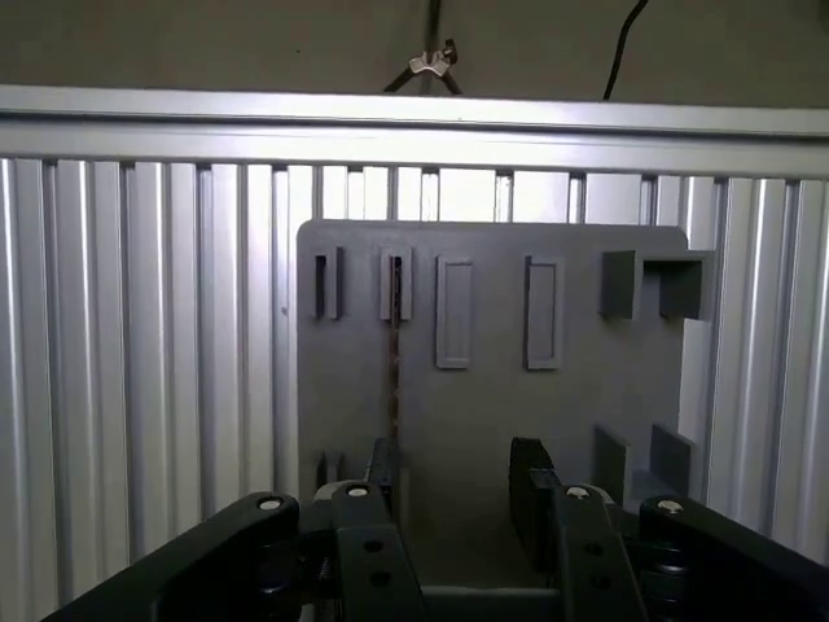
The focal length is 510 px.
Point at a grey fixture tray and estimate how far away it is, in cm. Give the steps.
Location: (542, 329)
Opposite edges: (299, 402), (676, 407)
Size in pixels = √((676 − 299)² + (407 − 402)²) = 377 px
Actual size ≈ 20.4 cm
Depth = focal length × actual size ÷ size in pixels = 510 × 20.4 ÷ 377 = 27.6 cm
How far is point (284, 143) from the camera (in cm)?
26.8
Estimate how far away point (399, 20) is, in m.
1.00
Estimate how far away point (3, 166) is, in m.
0.26
